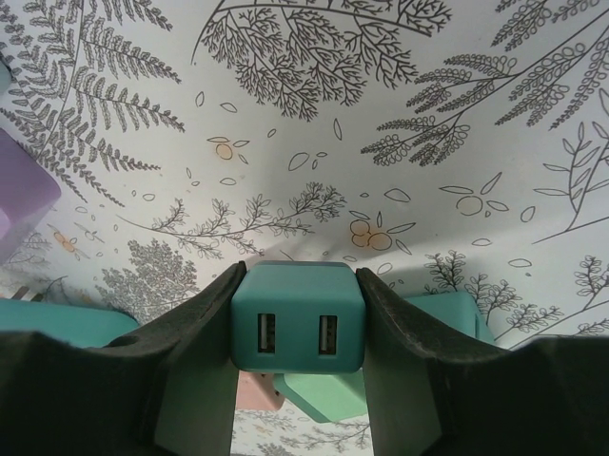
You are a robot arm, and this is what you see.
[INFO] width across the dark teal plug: 3.9 centimeters
